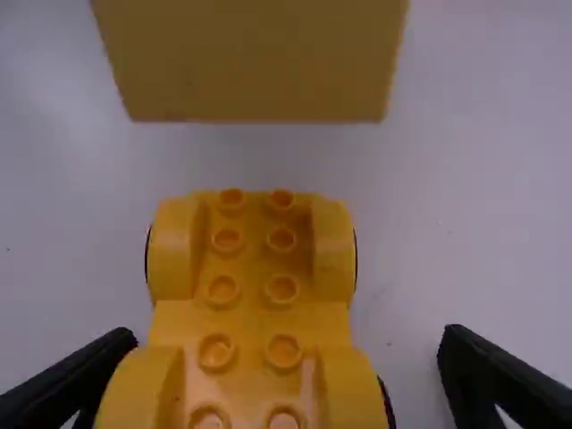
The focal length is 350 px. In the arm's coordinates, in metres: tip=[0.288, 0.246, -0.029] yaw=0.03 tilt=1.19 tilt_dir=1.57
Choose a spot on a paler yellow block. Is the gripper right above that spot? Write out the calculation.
Paler yellow block: at (251, 272)
Where the gripper would land: (289, 347)
Gap right in the picture ≈ -0.011 m
Gap up in the picture ≈ 0.014 m
Picture right, in the arm's axes = (cos(yaw), sin(yaw)) = (cos(0.03), sin(0.03)) = (1.000, 0.030)
Picture up, in the arm's axes = (-sin(yaw), cos(yaw)) = (-0.030, 1.000)
Move = gap right × picture right + gap up × picture up = -0.011 × (1.000, 0.030) + 0.014 × (-0.030, 1.000) = (-0.011, 0.014) m
Target = tip + move = (0.288, 0.246) + (-0.011, 0.014) = (0.277, 0.260) m
Distance to move = √((-0.011)² + 0.014²) = 0.018 m
Lined up (within 0.02 m)? 0.018 < 0.02, so yes
